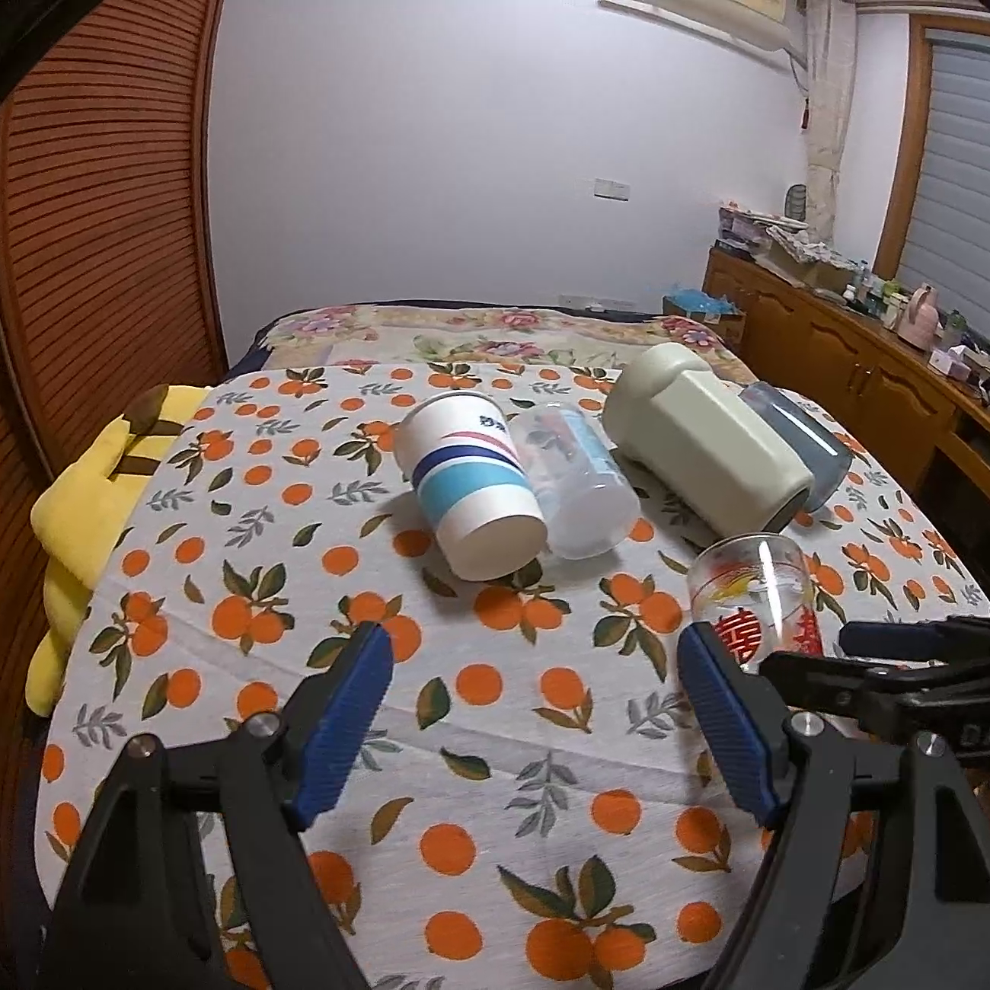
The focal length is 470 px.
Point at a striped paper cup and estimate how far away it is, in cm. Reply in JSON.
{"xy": [455, 448], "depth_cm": 22.7}
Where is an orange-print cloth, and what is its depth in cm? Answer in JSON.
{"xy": [534, 819], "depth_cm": 15.1}
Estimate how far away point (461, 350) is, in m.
1.09
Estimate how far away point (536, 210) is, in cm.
179.5
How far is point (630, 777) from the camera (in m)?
0.17
